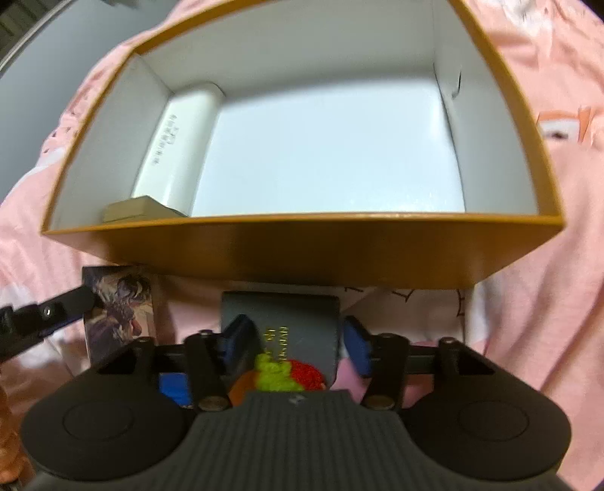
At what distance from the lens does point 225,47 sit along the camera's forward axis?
215 mm

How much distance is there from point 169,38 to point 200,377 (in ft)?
0.965

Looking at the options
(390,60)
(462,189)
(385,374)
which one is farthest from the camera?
(390,60)

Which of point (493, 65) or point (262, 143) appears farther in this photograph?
point (262, 143)

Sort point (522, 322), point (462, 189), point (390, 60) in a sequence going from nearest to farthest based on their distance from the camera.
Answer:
point (522, 322) < point (462, 189) < point (390, 60)

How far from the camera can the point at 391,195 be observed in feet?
0.647

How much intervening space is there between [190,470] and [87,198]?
0.243 m

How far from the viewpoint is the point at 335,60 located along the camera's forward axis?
0.224 meters

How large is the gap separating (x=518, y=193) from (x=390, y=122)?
15.3 cm

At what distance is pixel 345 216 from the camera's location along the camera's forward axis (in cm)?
8.0

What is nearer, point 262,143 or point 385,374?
point 385,374

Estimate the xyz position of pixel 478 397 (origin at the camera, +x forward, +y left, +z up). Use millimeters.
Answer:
(52, -44, -35)

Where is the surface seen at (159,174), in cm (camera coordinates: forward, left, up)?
(24.0, 13.0, 7.7)

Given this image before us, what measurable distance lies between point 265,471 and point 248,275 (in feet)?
0.494

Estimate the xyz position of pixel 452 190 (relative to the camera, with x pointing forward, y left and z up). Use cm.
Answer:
(18.2, -11.5, 4.7)

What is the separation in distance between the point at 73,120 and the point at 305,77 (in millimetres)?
470

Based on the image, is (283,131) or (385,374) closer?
(385,374)

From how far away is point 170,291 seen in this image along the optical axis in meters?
0.222

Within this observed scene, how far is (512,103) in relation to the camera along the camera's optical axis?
0.078 m

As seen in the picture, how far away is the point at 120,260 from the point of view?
0.640 feet

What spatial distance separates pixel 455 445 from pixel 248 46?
0.999 ft

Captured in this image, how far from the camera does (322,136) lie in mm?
228

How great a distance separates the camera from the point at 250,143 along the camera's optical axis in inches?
9.82
